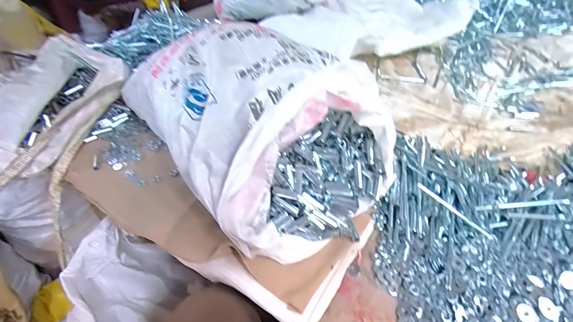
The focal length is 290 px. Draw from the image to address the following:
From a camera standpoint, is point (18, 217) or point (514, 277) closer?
point (514, 277)

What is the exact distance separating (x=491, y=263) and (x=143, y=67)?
0.724 m

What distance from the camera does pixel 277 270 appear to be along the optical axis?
417mm

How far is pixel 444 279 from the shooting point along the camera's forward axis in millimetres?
395

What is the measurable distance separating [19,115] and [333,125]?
66.7cm

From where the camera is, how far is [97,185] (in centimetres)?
53.3

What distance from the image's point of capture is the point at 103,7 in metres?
2.007

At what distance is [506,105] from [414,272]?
612 mm

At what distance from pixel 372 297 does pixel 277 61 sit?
405 millimetres

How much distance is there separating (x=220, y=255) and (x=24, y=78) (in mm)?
577

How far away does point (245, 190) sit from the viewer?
40.0 cm

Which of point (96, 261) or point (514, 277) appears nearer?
point (514, 277)

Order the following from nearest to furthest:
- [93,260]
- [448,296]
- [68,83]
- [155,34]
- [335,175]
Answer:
[448,296], [335,175], [93,260], [68,83], [155,34]

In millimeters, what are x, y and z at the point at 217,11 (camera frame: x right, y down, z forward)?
(-265, -580, 1103)

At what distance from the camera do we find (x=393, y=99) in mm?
783

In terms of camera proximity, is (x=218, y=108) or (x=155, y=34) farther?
(x=155, y=34)

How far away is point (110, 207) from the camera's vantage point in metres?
0.510

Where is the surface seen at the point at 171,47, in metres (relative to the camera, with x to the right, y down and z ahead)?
(-0.242, -0.238, 0.599)

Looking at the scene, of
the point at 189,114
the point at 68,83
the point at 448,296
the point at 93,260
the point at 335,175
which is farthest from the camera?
the point at 68,83

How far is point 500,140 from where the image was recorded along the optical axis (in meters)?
0.652

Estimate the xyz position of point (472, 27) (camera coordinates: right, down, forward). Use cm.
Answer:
(72.1, -52.0, 110.9)

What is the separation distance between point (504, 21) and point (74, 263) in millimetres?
1575

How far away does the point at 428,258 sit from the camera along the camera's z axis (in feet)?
1.385
